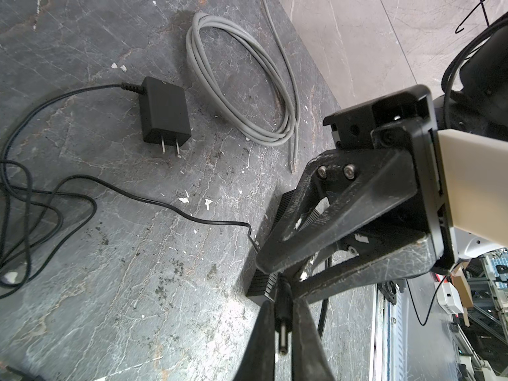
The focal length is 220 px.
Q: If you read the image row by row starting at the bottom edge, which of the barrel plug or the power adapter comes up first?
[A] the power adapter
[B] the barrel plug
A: B
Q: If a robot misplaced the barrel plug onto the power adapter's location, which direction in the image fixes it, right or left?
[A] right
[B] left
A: A
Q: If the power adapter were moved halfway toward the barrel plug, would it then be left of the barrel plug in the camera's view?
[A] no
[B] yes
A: B
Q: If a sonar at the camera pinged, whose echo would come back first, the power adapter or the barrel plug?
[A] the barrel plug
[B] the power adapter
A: A
